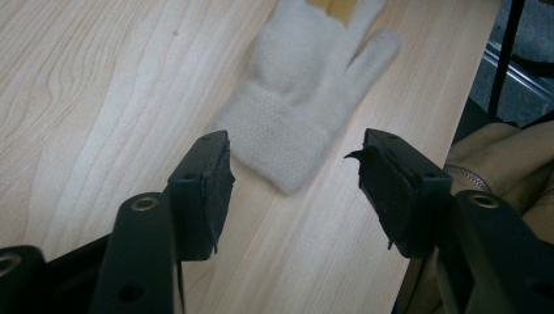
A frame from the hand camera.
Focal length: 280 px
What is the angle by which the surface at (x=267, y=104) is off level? 13 degrees
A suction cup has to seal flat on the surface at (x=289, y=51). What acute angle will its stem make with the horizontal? 67 degrees
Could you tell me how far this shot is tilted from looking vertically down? 15 degrees
